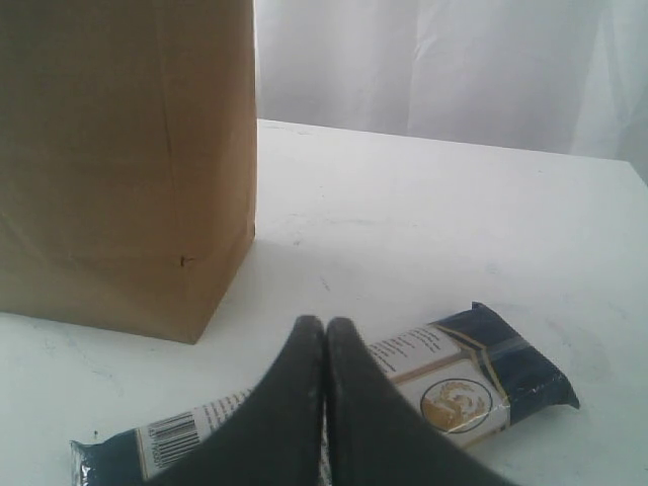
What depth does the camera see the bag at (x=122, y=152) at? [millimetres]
Roughly 284 millimetres.
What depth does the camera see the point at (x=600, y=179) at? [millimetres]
Roughly 637 millimetres.
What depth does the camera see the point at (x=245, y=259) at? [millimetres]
Roughly 454 millimetres.
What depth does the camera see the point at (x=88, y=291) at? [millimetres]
Roughly 351 millimetres.
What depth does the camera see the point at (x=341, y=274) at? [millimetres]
Roughly 443 millimetres.
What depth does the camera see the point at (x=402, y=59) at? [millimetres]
Roughly 752 millimetres.
